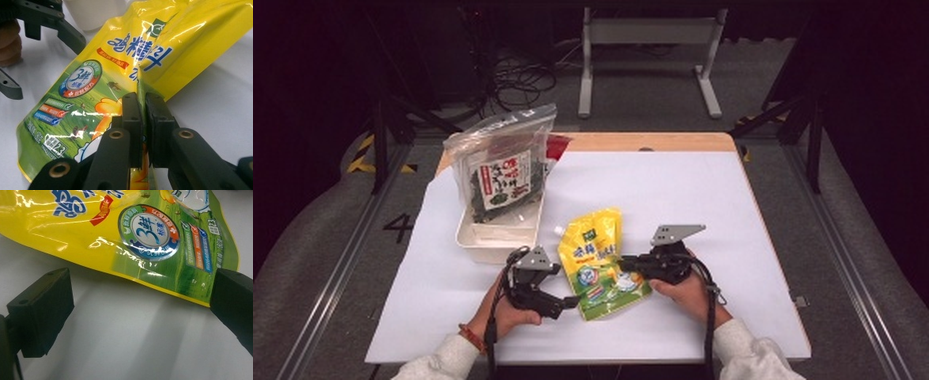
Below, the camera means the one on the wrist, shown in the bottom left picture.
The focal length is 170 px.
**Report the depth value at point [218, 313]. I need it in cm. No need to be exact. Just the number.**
9

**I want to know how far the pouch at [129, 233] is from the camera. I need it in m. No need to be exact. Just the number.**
0.10

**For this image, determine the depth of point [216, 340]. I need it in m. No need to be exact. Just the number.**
0.12

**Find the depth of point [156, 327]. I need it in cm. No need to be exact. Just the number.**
11

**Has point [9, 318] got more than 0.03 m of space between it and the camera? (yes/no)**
Yes.

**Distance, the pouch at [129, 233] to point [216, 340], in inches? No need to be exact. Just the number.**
4

